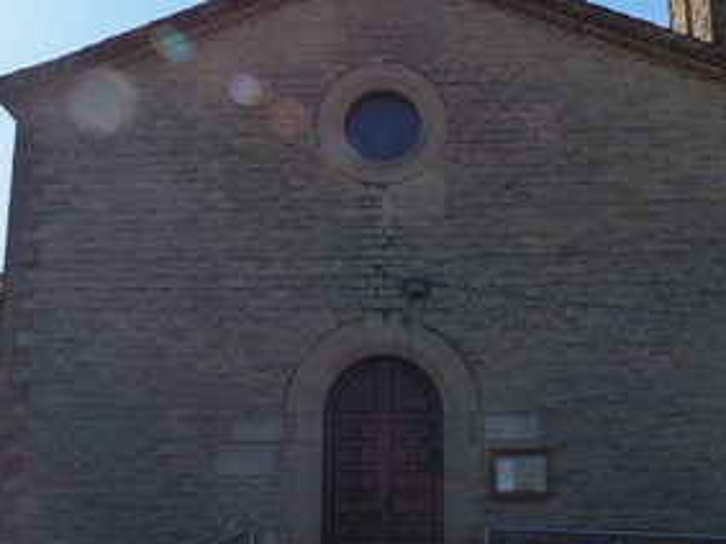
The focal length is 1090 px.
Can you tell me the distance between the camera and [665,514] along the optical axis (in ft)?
41.3

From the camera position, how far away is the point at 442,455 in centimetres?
1304

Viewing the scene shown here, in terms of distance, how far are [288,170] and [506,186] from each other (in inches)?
108

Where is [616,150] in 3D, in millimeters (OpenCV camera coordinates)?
(3200, -1537, 13601)

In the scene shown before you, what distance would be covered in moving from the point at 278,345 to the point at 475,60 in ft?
14.6

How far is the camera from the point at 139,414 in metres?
13.2

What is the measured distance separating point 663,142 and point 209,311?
6036mm

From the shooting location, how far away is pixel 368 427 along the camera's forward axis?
43.9 ft

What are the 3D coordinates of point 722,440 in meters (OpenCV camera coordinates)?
(4.17, 1.93, 12.76)

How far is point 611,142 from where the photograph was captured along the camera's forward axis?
1363cm

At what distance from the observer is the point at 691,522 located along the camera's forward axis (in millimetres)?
12566

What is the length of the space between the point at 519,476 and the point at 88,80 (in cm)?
743

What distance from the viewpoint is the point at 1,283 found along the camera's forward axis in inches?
594

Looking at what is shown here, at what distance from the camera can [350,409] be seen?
13428 mm

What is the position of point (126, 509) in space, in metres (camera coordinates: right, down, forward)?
(-2.73, 2.73, 12.98)

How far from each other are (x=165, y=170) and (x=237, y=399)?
3039mm

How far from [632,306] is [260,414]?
462 cm

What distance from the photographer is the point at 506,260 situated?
13.3 metres
